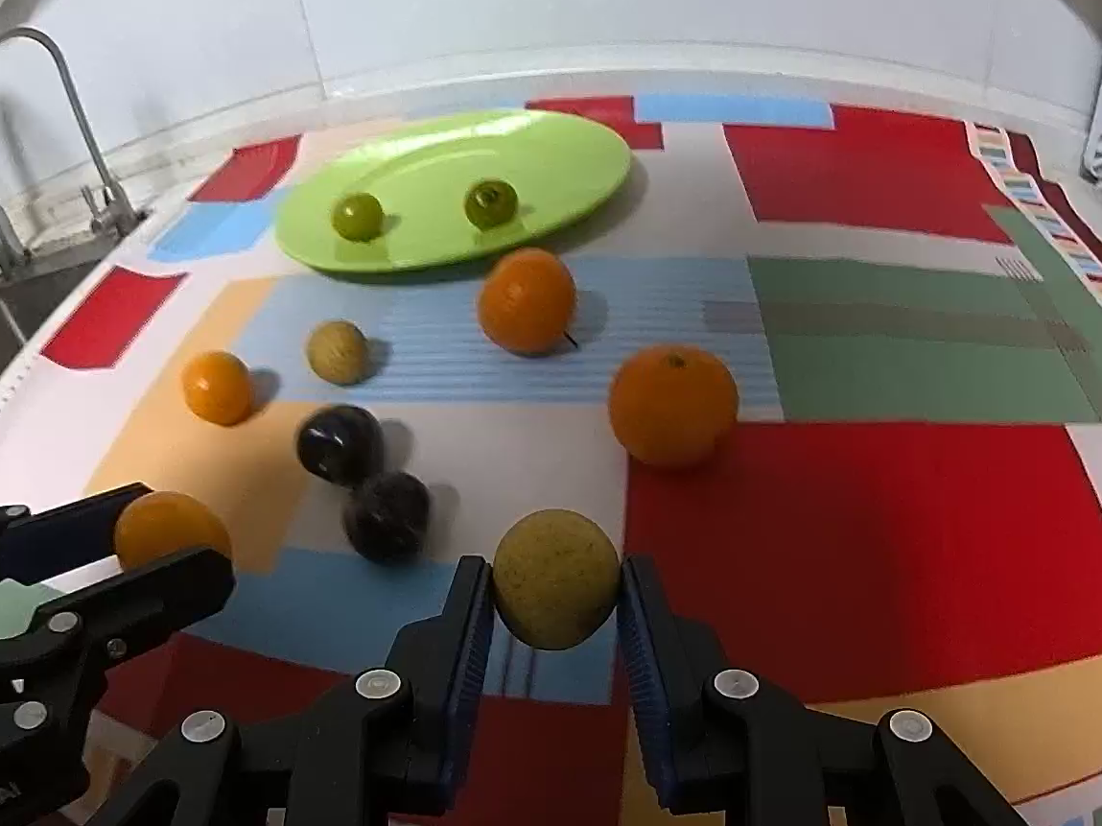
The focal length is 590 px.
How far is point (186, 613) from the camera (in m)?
0.12
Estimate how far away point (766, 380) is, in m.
0.21
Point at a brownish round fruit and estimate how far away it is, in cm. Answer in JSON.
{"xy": [553, 565], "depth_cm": 10.6}
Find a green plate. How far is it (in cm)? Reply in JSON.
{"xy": [564, 162], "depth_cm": 34.5}
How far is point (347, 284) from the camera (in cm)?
29.0
